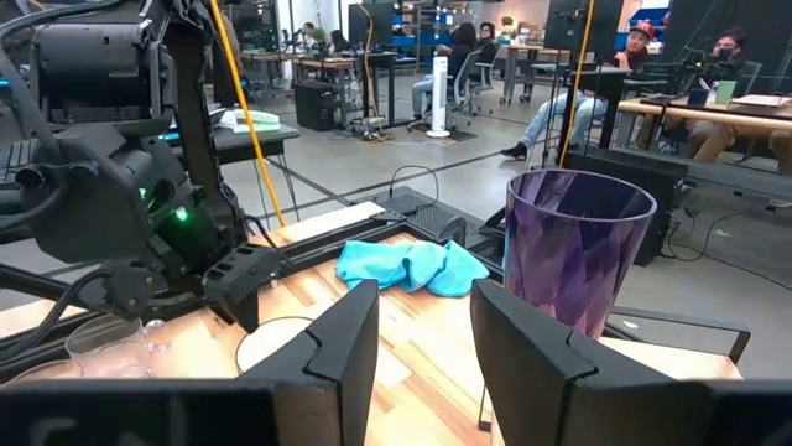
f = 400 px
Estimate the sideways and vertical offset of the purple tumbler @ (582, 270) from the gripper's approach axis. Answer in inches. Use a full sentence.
The alignment correction needed for the purple tumbler @ (582, 270) in the end effector's frame is 4 inches to the right and 2 inches down.
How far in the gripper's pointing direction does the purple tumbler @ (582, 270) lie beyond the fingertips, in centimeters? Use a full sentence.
Moving straight along its axis, the tool tip reaches the level of the purple tumbler @ (582, 270) after 12 centimeters.
